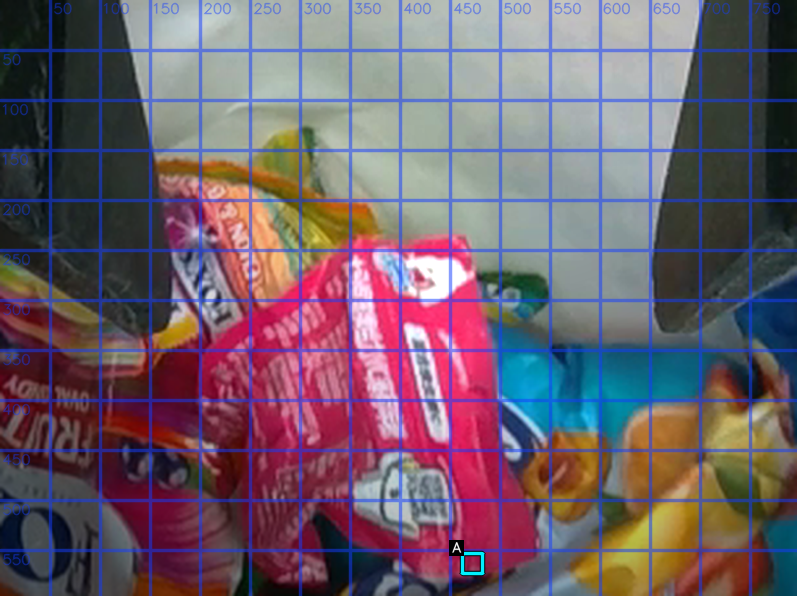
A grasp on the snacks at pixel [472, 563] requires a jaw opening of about 6.4cm.
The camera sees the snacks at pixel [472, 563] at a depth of 23.3cm.
